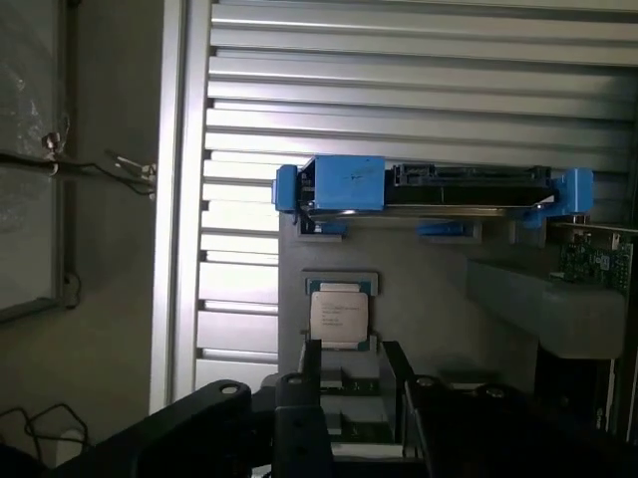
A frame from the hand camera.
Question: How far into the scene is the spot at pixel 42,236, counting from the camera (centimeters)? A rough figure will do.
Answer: 105

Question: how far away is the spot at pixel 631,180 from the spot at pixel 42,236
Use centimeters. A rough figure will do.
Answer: 124

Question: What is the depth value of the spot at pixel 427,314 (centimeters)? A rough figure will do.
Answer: 30

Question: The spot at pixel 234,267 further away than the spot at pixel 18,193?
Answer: no

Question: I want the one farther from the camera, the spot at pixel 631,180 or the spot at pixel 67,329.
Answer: spot at pixel 67,329

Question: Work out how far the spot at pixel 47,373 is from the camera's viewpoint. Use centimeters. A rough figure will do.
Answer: 117

